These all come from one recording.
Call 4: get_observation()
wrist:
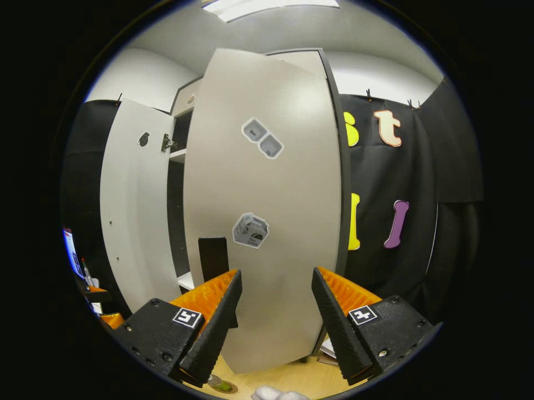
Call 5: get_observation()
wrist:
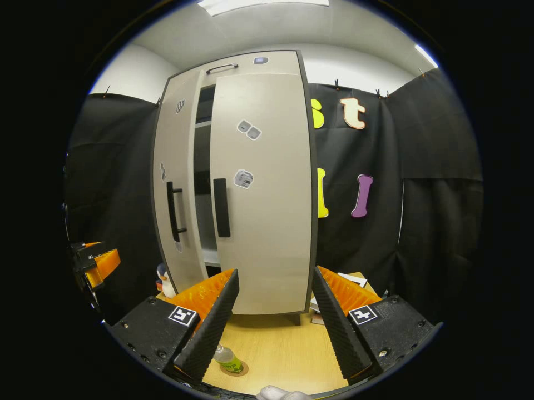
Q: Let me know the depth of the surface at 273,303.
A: 41.5 cm.
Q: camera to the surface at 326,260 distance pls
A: 103.4 cm.
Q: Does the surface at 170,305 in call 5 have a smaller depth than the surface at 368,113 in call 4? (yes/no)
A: Yes.
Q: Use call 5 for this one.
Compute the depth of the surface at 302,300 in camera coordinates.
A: 41.4 cm.
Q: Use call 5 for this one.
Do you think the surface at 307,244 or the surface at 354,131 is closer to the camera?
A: The surface at 307,244.
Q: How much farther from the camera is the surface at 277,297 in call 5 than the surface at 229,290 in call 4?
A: 30.5 cm.
